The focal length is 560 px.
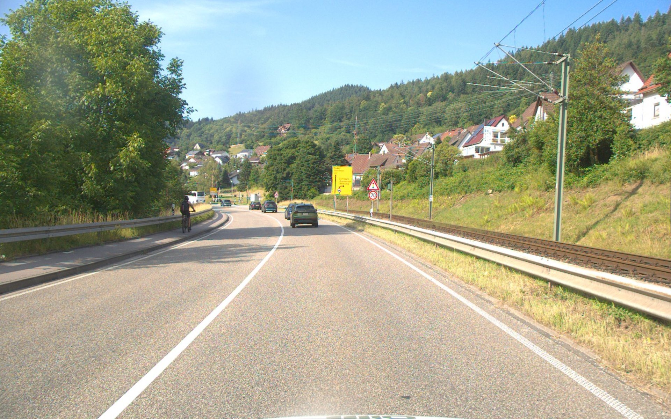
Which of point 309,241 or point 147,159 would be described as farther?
point 147,159

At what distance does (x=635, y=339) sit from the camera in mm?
5502

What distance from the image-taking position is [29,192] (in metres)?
14.6

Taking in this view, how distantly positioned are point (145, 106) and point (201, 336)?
21.2 m

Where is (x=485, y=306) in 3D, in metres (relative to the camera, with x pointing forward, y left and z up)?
(8.15, -2.08, -1.38)

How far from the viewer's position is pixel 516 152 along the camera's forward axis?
168 feet

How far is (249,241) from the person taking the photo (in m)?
22.3

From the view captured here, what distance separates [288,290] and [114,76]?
17699 mm

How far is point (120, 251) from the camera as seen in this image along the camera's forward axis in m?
16.5

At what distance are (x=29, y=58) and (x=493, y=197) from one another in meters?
40.0

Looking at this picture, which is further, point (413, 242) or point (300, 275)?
point (413, 242)

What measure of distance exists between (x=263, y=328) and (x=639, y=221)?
20.4 metres

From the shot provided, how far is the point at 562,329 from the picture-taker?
658cm

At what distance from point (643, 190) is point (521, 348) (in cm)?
2372

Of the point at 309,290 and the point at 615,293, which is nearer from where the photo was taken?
the point at 615,293

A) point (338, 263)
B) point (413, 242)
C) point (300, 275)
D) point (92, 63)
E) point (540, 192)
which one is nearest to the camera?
point (300, 275)

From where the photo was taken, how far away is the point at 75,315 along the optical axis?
295 inches

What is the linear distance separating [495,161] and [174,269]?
56.2 meters

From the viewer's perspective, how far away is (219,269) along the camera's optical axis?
1268 cm

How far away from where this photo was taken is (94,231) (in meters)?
19.5

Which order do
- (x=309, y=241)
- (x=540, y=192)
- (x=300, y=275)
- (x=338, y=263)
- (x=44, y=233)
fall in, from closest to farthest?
1. (x=300, y=275)
2. (x=338, y=263)
3. (x=44, y=233)
4. (x=309, y=241)
5. (x=540, y=192)

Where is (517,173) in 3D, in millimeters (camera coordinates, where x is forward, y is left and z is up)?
(48605, -15167, 2658)

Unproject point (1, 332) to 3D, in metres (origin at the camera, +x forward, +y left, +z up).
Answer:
(6.50, 3.91, -1.38)
